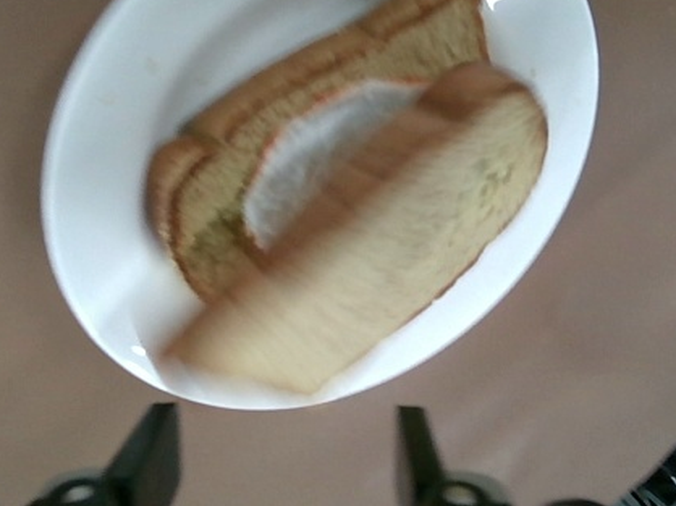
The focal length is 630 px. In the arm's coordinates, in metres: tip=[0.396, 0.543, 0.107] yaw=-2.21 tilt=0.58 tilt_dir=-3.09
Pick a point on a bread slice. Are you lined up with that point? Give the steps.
Bread slice: at (369, 259)
Going straight down, the gripper lands at: (233, 313)
Error right in the image: about 0.042 m
Error up in the image: about 0.019 m
Image right, in the arm's axes = (cos(yaw), sin(yaw)) = (cos(-2.21), sin(-2.21)) = (-0.597, -0.803)
Image up, in the arm's axes = (-sin(yaw), cos(yaw)) = (0.803, -0.597)
Move = error right * image right + error up * image up = 0.042 * (-0.597, -0.803) + 0.019 * (0.803, -0.597) = (-0.010, -0.045) m
Target = tip + move = (0.396, 0.543) + (-0.010, -0.045) = (0.386, 0.498) m
Length of the move = sqrt((-0.010)^2 + (-0.045)^2) = 0.046 m
Lined up (within 0.02 m)? 0.046 >= 0.02, so no
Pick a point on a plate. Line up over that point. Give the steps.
Plate: at (136, 96)
Going straight down, the gripper lands at: (233, 313)
Error right in the image: about -0.014 m
Error up in the image: about 0.063 m
Image right, in the arm's axes = (cos(yaw), sin(yaw)) = (cos(-2.21), sin(-2.21)) = (-0.597, -0.803)
Image up, in the arm's axes = (-sin(yaw), cos(yaw)) = (0.803, -0.597)
Move = error right * image right + error up * image up = -0.014 * (-0.597, -0.803) + 0.063 * (0.803, -0.597) = (0.059, -0.026) m
Target = tip + move = (0.396, 0.543) + (0.059, -0.026) = (0.455, 0.517) m
Length of the move = sqrt(0.059^2 + (-0.026)^2) = 0.064 m
Lined up before moving (within 0.02 m)? 0.064 >= 0.02, so no
